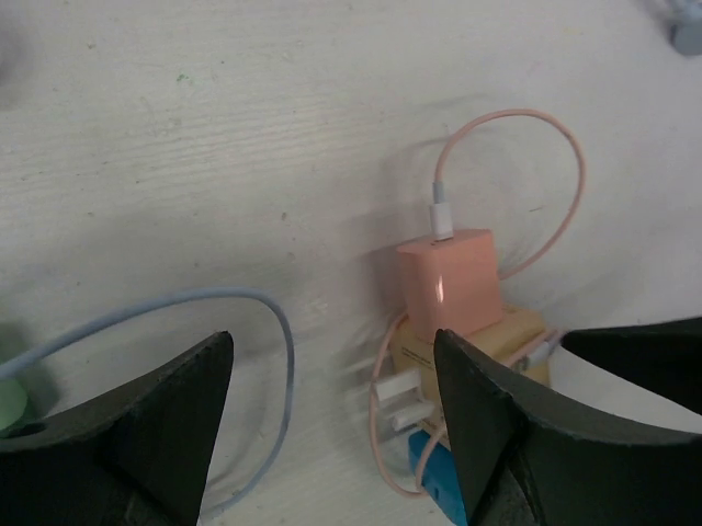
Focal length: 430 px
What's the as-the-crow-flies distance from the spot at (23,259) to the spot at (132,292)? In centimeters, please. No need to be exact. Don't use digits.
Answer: Four centimetres
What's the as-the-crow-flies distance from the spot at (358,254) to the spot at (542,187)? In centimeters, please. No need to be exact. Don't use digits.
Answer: Thirteen centimetres
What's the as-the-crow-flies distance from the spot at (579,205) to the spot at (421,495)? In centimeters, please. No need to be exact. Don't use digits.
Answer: Twenty-one centimetres
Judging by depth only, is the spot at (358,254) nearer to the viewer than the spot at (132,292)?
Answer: No
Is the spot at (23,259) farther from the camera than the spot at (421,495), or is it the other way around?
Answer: The spot at (421,495)
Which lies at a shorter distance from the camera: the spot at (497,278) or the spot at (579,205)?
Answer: The spot at (497,278)
